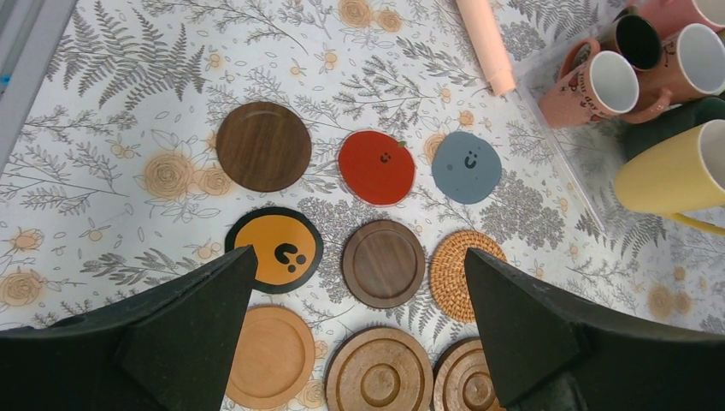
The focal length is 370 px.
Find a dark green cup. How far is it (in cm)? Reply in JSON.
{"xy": [680, 119], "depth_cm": 43.4}
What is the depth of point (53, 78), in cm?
31.7
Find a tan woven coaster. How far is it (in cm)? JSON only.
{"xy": [449, 288], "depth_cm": 39.2}
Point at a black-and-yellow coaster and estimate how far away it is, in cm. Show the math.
Position in the image: (275, 229)
Opposite edges: (249, 213), (304, 282)
Size in the image = √((304 - 249)² + (282 - 213)²) = 88 px
Physical size ≈ 8.4 cm
Distance from the camera = focal length · physical size / size in the image = 370 · 8.4 / 88 = 35.3 cm
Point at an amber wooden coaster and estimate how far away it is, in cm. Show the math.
Position in the image: (381, 372)
Opposite edges: (328, 369), (431, 369)
Size in the image = 431 - 328 = 103 px
Physical size ≈ 10.5 cm
Distance from the camera = focal length · physical size / size in the image = 370 · 10.5 / 103 = 37.7 cm
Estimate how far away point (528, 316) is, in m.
0.092
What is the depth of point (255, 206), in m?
0.352
